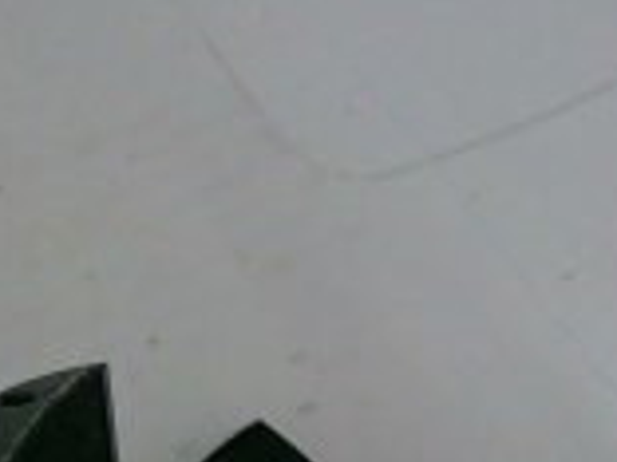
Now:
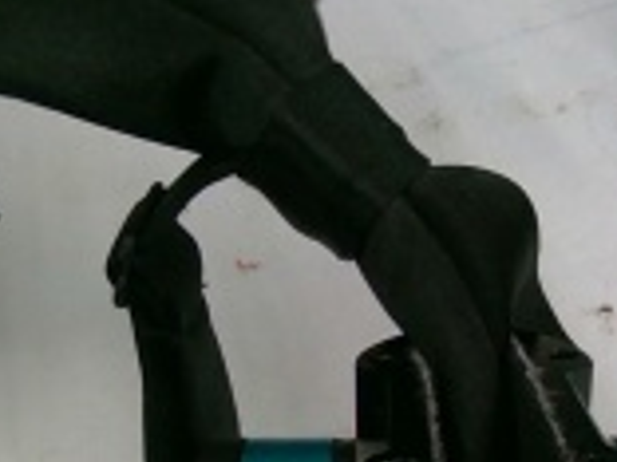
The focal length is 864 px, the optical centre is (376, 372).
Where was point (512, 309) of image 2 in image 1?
moved
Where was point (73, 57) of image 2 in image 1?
moved
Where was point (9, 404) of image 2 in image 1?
out of view
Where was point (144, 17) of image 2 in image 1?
out of view
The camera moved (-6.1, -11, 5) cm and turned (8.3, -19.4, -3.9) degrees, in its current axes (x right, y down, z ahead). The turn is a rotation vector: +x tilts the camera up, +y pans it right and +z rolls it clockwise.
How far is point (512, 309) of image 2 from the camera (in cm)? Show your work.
In image 1: it moved, so can't triangulate
Depth by eye ≈ 9.5 cm
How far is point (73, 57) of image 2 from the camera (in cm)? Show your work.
In image 1: it moved, so can't triangulate
Depth by eye ≈ 8.5 cm
